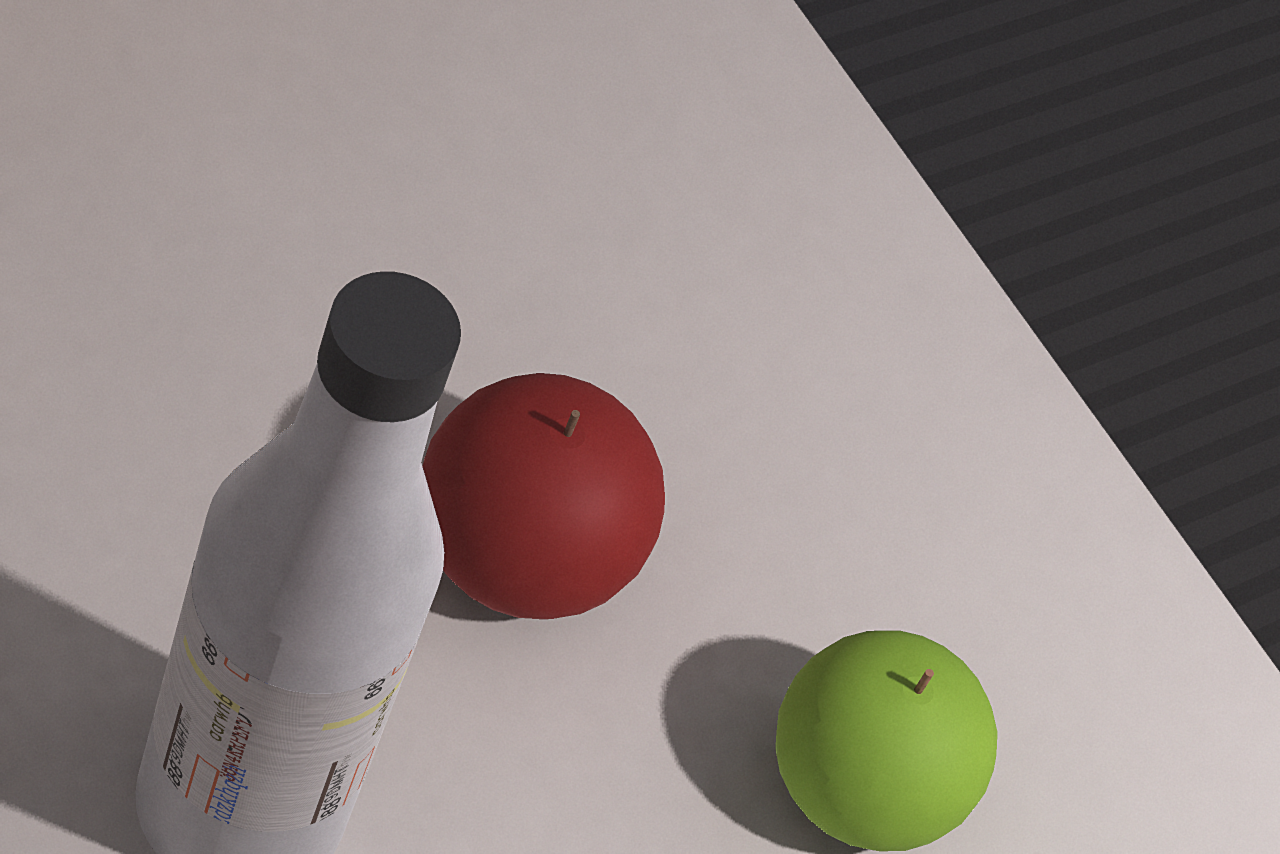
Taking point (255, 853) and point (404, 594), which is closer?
point (404, 594)

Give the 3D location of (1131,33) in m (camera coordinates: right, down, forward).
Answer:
(0.356, -0.285, 2.346)

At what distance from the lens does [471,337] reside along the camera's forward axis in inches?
40.34

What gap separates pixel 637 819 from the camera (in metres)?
0.942

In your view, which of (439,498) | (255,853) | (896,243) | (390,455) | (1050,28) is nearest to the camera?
(390,455)

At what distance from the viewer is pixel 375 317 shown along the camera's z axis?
0.729 metres

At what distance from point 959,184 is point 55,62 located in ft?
4.084

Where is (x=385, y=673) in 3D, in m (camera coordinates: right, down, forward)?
(-0.064, 0.062, 0.812)

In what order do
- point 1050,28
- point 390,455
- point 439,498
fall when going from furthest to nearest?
point 1050,28
point 439,498
point 390,455

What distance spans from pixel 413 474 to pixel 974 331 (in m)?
0.357

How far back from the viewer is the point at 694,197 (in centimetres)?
108.0

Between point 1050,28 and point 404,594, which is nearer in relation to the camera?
point 404,594

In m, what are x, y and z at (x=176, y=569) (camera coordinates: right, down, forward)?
(-0.136, 0.042, 0.950)

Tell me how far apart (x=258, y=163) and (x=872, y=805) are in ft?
0.975

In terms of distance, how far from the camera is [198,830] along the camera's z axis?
0.872m

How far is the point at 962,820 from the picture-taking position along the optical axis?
93.4cm

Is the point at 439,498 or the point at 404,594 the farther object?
the point at 439,498

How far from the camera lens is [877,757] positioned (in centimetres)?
91.1

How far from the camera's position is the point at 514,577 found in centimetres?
92.8

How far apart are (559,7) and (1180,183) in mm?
1229

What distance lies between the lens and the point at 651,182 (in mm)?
1079

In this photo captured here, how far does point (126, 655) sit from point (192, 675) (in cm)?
11.0

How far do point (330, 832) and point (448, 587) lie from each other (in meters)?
0.109
